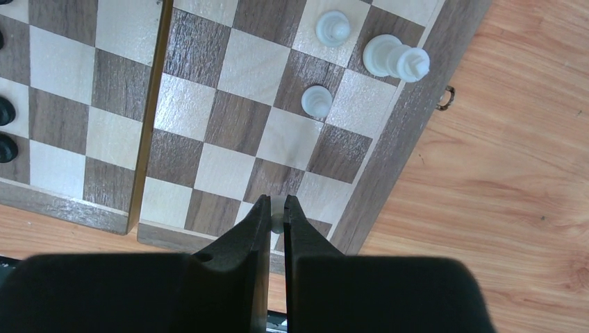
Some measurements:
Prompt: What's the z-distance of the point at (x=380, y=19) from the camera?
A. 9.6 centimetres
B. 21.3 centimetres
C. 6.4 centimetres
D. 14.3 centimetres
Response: D. 14.3 centimetres

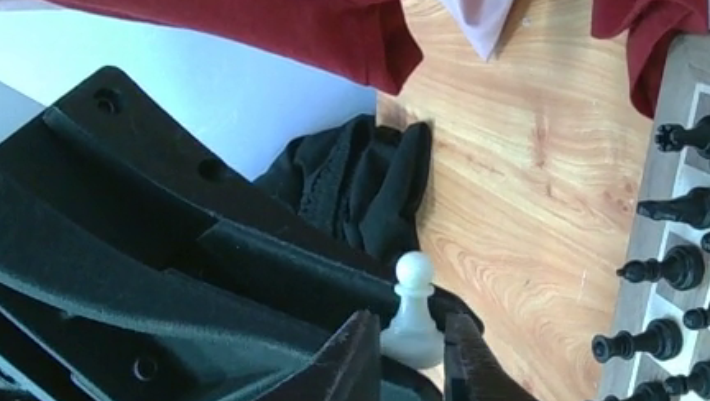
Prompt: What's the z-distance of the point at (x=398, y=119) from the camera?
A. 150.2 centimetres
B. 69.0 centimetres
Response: B. 69.0 centimetres

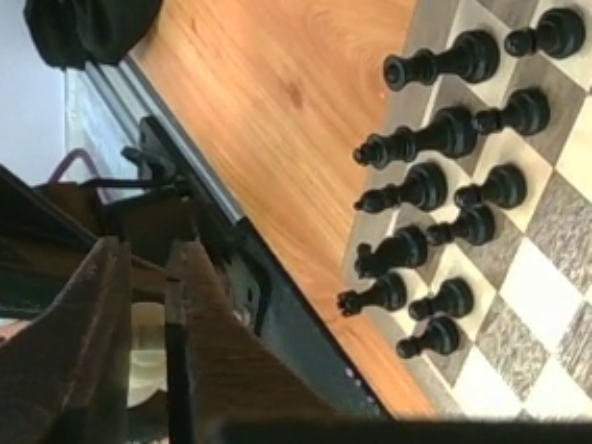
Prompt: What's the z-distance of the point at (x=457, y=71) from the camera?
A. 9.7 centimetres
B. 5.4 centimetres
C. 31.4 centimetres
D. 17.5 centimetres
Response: C. 31.4 centimetres

